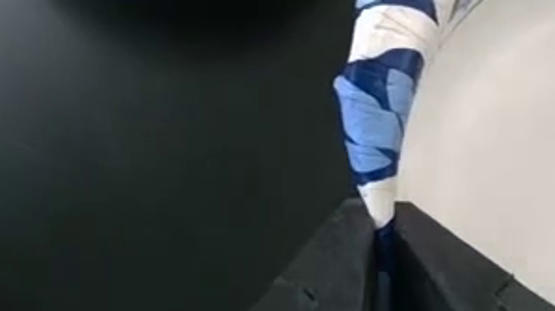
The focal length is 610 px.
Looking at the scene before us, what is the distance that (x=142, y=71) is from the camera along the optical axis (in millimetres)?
243

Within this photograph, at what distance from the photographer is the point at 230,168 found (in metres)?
0.229

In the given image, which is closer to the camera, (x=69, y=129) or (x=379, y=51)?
(x=379, y=51)

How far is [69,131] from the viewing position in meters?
0.239

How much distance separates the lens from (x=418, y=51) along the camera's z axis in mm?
97

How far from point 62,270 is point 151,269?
0.033 m

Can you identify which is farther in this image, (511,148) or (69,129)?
(69,129)

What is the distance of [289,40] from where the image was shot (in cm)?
24.0

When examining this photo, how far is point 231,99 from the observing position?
0.774ft

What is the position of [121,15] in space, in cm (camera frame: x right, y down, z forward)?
(-6.4, -5.8, 25.1)

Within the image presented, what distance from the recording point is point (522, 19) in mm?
145

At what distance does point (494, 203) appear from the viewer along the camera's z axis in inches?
5.97

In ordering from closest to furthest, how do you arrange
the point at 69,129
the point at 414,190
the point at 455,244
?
the point at 455,244, the point at 414,190, the point at 69,129

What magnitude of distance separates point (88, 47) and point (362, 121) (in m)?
0.182

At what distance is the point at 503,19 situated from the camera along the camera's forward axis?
142 millimetres

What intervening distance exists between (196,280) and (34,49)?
11.6 centimetres

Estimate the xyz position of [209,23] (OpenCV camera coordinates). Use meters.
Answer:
(-0.027, -0.054, 0.246)

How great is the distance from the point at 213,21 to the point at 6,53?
0.085 m

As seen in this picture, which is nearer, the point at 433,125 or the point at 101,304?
the point at 433,125

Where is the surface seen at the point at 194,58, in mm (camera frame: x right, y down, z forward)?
(-33, -39, 242)

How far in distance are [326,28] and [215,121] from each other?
0.191ft

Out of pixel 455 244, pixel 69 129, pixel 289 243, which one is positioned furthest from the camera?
pixel 69 129

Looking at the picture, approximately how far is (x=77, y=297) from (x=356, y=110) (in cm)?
16.2
